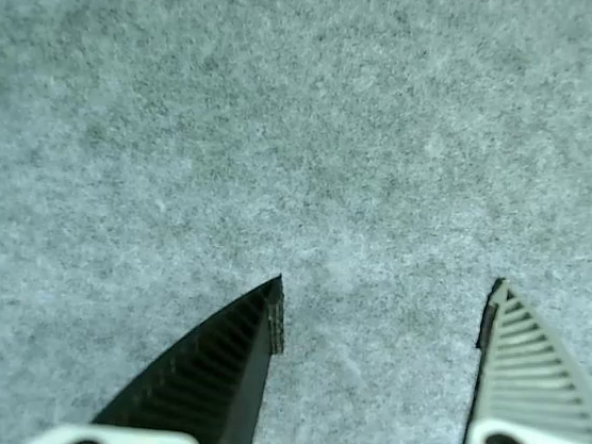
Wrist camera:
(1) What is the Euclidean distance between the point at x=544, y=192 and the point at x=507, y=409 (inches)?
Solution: 3.4
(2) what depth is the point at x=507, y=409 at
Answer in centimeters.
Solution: 8.2
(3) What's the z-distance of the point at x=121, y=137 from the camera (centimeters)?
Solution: 13.6
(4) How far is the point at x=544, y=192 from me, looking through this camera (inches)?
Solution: 5.8
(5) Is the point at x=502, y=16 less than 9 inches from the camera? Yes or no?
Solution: Yes.
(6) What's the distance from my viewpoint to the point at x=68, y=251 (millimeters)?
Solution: 141
